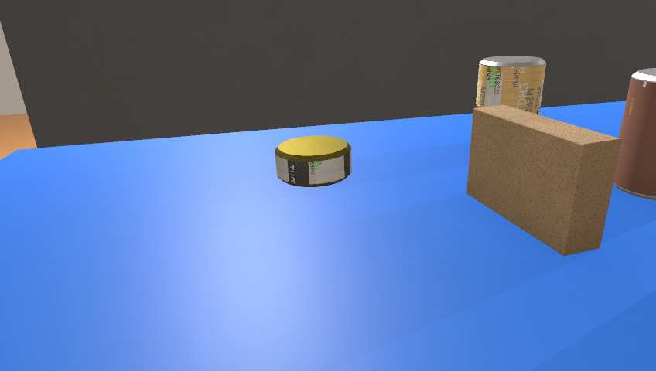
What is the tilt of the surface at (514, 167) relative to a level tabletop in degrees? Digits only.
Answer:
90
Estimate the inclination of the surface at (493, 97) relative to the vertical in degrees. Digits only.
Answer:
0
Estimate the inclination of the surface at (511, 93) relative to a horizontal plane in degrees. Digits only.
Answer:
90
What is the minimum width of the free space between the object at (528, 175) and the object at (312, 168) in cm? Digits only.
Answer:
12.6
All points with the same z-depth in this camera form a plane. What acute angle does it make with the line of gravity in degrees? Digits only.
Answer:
22
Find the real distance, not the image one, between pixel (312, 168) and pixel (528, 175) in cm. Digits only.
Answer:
20.6
